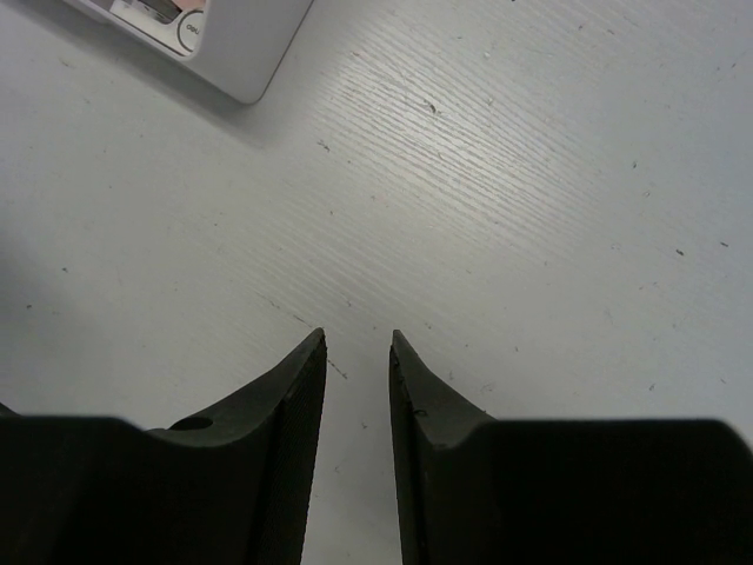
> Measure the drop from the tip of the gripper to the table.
4 inches
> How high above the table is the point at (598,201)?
0 inches
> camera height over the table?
10 inches
